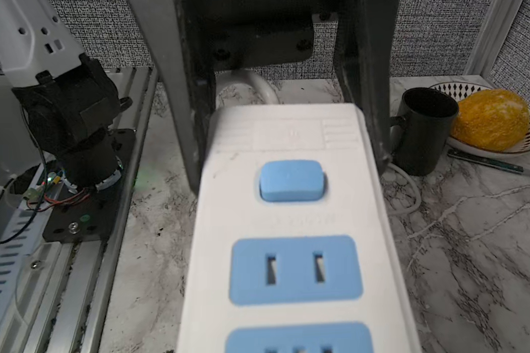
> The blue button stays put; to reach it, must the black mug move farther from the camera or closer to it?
closer
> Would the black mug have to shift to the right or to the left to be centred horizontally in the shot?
left
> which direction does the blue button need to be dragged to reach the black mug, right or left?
right
